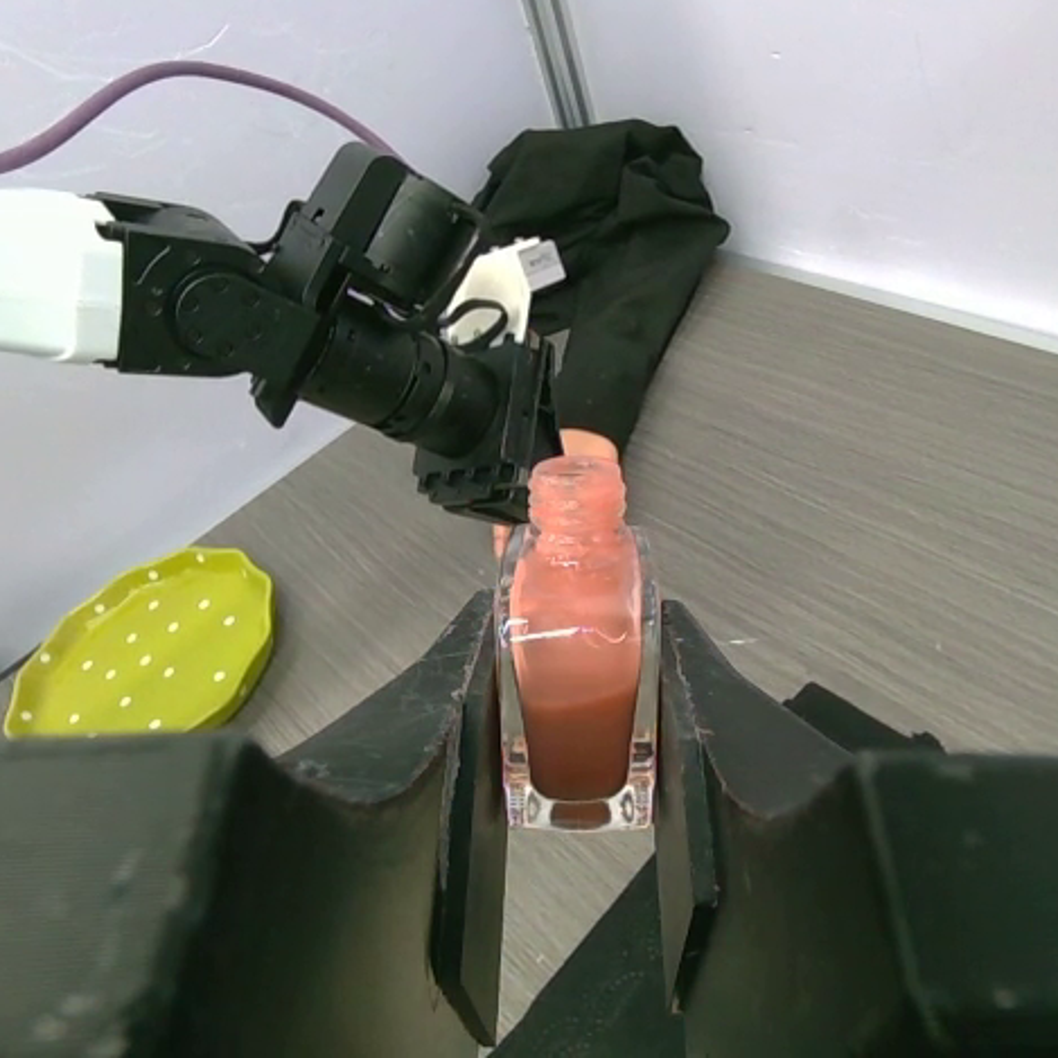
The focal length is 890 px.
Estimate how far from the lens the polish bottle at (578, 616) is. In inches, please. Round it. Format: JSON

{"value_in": 4}

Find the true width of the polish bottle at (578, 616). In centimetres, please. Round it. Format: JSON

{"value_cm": 2}

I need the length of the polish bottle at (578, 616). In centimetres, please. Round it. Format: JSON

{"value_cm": 5}

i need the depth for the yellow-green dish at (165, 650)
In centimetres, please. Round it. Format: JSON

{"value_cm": 62}

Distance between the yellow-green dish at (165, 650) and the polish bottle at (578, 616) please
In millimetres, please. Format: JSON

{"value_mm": 608}

